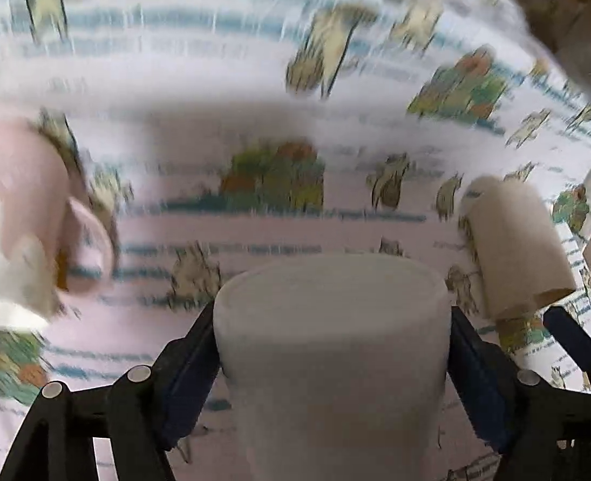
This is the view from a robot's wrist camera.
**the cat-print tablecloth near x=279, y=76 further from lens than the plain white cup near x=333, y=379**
yes

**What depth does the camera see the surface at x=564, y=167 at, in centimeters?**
roughly 27.7 centimeters

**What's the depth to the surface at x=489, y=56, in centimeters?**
roughly 14.7 centimeters

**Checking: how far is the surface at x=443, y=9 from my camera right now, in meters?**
roughly 0.131 meters

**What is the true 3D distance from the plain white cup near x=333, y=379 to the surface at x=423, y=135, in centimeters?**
roughly 18.8 centimeters

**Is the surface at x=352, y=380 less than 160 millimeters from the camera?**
yes

